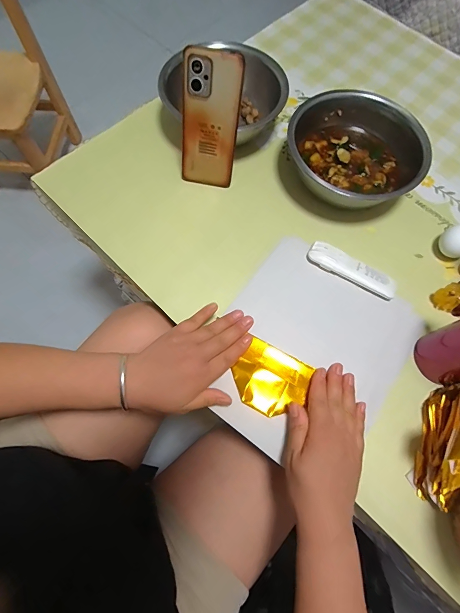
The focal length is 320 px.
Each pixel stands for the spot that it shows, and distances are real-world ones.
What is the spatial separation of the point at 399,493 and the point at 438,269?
1.005 feet

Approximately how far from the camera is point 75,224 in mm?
510

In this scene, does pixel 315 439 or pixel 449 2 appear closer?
pixel 315 439

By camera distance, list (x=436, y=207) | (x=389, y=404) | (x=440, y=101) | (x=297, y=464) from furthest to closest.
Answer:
(x=440, y=101), (x=436, y=207), (x=389, y=404), (x=297, y=464)

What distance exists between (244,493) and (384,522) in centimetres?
16.4

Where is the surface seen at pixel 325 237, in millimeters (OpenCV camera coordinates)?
(143, -103, 485)

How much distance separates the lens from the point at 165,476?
0.50 meters

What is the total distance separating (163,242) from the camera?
48.8cm

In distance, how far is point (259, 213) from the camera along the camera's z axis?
0.49 meters

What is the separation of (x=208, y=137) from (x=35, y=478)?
468mm

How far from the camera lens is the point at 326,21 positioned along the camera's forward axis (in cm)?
68.7

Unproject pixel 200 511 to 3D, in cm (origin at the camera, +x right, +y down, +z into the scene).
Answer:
(-3.8, 26.8, 42.4)

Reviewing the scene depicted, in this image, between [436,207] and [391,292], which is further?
[436,207]

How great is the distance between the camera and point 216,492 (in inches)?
16.72

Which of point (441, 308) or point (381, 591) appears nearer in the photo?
point (441, 308)

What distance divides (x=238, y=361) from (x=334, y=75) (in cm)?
58.1

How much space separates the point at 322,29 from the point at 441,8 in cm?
55.7

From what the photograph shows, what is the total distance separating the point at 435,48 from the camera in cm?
64.9

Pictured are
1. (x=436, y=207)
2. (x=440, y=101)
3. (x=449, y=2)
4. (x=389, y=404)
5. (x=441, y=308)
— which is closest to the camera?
(x=389, y=404)

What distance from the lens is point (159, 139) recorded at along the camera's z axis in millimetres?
526

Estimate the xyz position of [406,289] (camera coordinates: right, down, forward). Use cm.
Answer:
(25.3, -2.5, 46.4)

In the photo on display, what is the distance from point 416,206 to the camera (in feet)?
1.67

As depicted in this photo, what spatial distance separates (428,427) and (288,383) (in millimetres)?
172
